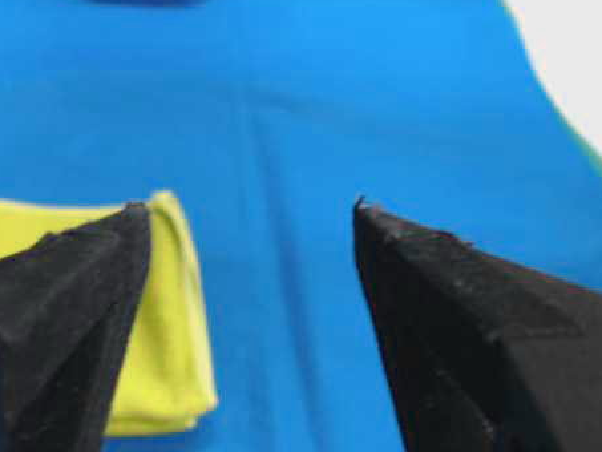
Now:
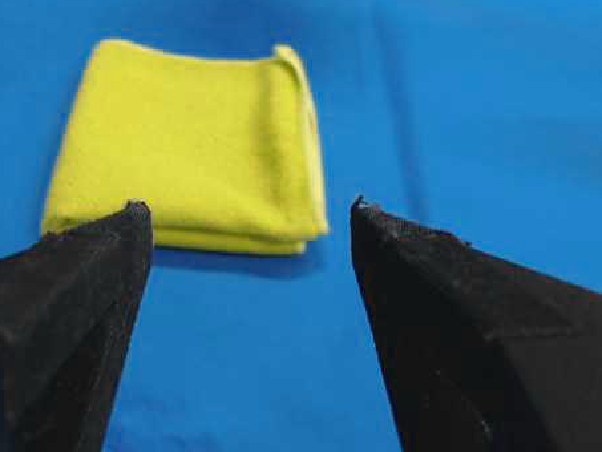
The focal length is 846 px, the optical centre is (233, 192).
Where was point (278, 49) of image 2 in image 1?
[157, 196]
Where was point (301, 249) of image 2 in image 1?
[191, 425]
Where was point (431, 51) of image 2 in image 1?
[312, 165]
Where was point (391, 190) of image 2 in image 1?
[279, 337]
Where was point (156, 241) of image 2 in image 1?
hidden
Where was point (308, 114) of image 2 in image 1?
[191, 273]
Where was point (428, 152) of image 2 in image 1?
[314, 287]
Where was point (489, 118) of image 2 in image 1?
hidden
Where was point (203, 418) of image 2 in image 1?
out of view
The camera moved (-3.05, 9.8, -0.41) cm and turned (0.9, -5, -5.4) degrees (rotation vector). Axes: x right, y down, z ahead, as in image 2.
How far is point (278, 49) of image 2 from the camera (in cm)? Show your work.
In image 1: (157, 196)
Lens distortion: small
Corrected for the turn = (157, 196) rotated by (-0.9, 5, 5.4) degrees = (230, 206)
Disparity in y = 206 - 49 = 157 px
Pixels from centre = 206 - 192 = 14 px
Depth = (focal length × move down - pixels from centre × move ahead) / disparity = (846 × 9.8 - 14 × (-0.41)) / 157 = (8290.8 - (-5.74)) / 157 = 8296.54 / 157 = 52.8 cm
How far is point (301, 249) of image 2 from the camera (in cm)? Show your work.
In image 1: (191, 425)
Lens distortion: small
Corrected for the turn = (191, 425) rotated by (-0.9, 5, 5.4) degrees = (242, 437)
Disparity in y = 437 - 249 = 188 px
Pixels from centre = 437 - 192 = 245 px
Depth = (focal length × move down - pixels from centre × move ahead) / disparity = (846 × 9.8 - 245 × (-0.41)) / 188 = (8290.8 - (-100.45)) / 188 = 8391.25 / 188 = 44.6 cm
